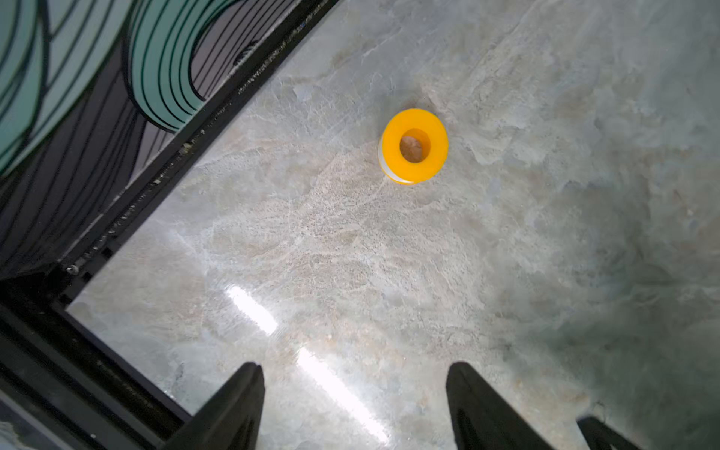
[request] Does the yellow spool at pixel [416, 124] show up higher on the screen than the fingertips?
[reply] yes
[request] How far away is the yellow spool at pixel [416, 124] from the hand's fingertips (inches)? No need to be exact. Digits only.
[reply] 8
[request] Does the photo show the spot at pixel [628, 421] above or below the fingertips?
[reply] below
